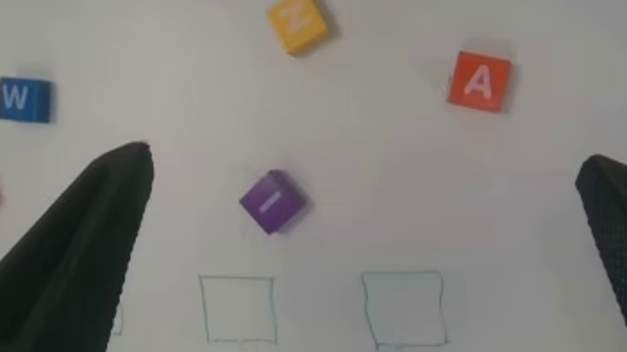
For the purple block at (274, 202), the width is 33 mm.
The blue block at (24, 92) has a depth from the camera of 395 mm.
The purple block at (274, 202) is at a depth of 363 mm.
